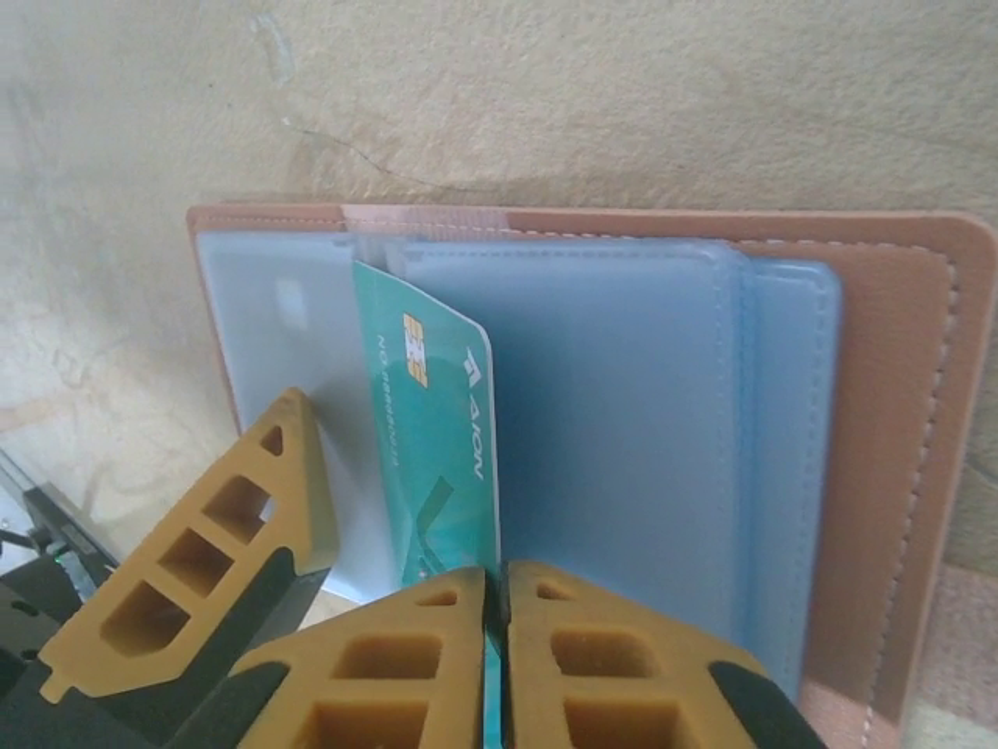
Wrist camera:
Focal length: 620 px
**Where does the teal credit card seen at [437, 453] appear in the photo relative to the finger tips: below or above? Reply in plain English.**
In the photo, the teal credit card seen at [437, 453] is above the finger tips.

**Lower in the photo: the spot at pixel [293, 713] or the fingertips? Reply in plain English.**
The spot at pixel [293, 713] is lower in the photo.

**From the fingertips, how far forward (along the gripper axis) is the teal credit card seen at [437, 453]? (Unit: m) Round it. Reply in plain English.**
Around 0.02 m forward.

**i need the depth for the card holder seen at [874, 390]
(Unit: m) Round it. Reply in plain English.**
The depth is 0.07 m.

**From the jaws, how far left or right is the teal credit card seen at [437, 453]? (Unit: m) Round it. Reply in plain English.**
Roughly 0.01 m to the left for the teal credit card seen at [437, 453].

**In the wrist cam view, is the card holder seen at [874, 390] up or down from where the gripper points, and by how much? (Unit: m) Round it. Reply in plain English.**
Shift 0.04 m up to line up.

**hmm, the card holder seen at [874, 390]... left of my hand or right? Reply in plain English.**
Easy: right.

